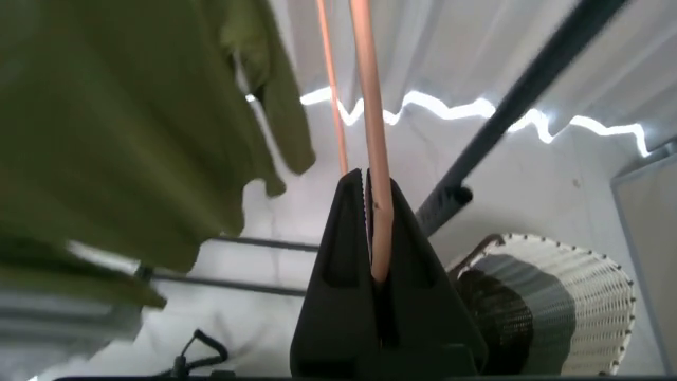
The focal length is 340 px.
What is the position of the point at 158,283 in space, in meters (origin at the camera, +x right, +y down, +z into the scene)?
(-0.560, 0.297, 1.069)

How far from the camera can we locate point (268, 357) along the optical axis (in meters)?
1.00

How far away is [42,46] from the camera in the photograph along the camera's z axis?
266 mm

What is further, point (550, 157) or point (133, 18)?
point (550, 157)

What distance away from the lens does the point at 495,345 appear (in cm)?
101.7

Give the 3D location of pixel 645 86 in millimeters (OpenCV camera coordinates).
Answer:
(1003, -331, 1082)

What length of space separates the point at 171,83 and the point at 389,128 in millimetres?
1022

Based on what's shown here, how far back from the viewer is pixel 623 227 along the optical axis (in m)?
1.23

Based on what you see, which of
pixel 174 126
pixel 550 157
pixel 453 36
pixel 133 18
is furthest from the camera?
pixel 550 157

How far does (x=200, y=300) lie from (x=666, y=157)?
166.2 cm

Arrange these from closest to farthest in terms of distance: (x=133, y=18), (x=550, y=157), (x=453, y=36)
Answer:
(x=133, y=18), (x=453, y=36), (x=550, y=157)

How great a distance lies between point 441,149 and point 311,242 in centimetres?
61.3

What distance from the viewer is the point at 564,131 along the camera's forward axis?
52.63 inches

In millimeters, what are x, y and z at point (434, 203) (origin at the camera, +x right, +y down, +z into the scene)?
(122, 18, 421)

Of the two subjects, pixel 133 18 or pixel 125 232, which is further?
pixel 125 232

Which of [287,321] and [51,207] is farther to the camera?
[287,321]

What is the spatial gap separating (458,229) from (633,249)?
2.063 feet

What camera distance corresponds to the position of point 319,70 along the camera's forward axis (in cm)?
119.3

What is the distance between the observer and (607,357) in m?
0.62

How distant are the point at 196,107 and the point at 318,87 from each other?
90.0 centimetres

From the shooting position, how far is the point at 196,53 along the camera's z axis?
380 mm

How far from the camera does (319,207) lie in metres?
1.18

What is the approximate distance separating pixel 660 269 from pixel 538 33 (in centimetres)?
88.1
